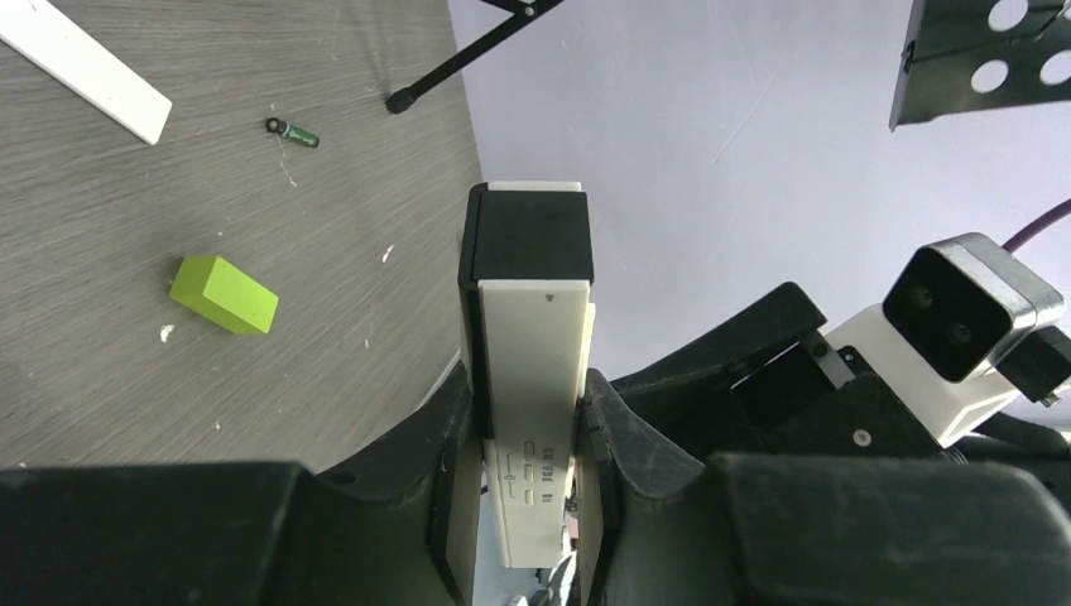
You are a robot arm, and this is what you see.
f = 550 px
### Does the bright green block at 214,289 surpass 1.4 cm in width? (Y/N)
Y

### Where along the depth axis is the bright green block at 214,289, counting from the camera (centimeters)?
28.7

